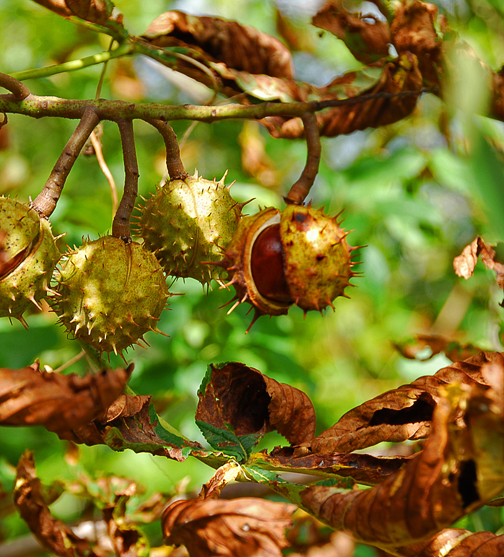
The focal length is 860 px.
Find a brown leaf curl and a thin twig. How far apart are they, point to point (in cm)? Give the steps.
Brown leaf curl: pixel (400, 409), depth: about 35.8 cm
Thin twig: pixel (128, 183), depth: about 38.0 cm
Offset in the image plane: about 15.1 cm
Depth offset = 38.0 - 35.8 = 2.2 cm
Distance = sqrt(offset in the image plane^2 + depth offset^2) = sqrt(15.1^2 + 2.2^2) = 15.3 cm
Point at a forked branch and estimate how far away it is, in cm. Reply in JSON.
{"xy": [65, 165], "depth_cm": 36.7}
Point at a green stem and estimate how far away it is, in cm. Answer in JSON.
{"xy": [75, 64], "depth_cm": 42.5}
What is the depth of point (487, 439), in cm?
27.3
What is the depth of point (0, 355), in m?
0.500
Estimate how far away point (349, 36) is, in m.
0.494
